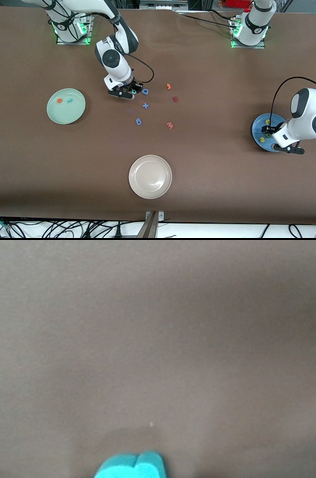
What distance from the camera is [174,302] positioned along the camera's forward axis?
135 millimetres

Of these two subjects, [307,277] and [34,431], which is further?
[34,431]

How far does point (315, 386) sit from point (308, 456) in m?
0.023

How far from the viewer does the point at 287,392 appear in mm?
139

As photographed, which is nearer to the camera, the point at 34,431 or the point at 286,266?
the point at 286,266

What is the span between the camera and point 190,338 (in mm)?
137

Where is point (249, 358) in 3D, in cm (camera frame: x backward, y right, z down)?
(-13.7, 2.8, 0.0)

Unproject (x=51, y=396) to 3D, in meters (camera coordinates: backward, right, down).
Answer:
(-0.149, -0.034, 0.012)

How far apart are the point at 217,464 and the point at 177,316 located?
5.1cm

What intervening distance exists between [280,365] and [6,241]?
0.090 metres

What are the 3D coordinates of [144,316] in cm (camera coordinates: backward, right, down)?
(-13.7, -0.4, -1.3)

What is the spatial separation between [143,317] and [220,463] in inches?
2.11

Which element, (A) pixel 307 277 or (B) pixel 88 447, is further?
(B) pixel 88 447

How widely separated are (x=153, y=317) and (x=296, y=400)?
0.051 meters

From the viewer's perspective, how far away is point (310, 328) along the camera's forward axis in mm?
132

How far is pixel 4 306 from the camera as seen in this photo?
14.2 cm

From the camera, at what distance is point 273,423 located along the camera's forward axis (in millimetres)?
142

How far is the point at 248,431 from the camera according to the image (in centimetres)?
14.4

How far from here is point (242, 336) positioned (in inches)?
5.32

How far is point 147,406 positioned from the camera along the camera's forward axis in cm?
14.6

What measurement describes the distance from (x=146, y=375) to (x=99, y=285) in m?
0.031
